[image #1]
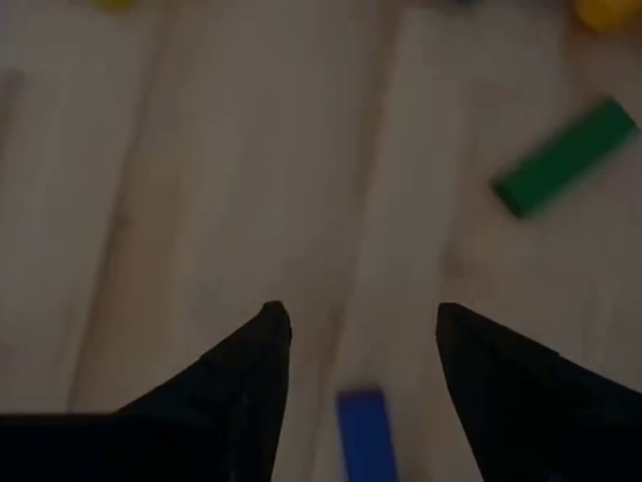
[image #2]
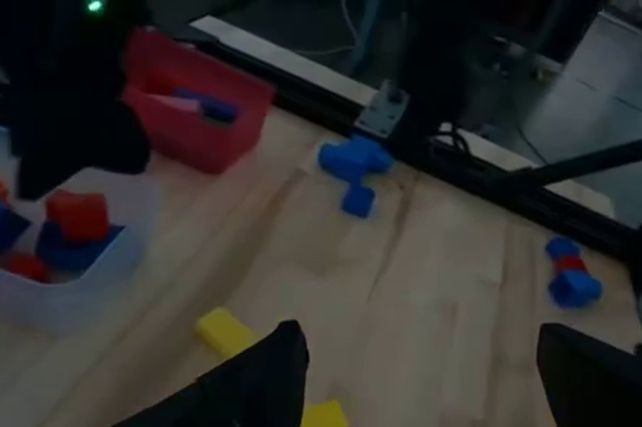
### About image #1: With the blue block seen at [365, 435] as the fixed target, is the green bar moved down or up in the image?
down

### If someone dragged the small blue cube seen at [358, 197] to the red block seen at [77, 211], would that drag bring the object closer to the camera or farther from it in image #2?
closer

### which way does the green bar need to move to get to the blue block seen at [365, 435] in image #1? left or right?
left

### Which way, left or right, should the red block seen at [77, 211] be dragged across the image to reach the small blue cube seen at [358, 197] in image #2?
right

